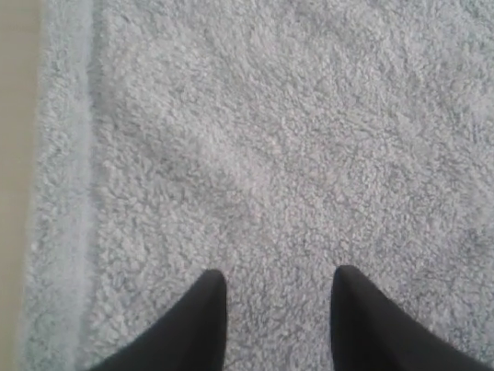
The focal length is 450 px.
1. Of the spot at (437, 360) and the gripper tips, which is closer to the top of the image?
The gripper tips.
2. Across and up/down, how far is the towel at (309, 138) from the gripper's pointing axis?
10 mm right, then 31 mm up.
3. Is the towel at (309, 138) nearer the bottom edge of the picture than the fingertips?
No.
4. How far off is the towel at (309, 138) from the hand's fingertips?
About 86 mm.
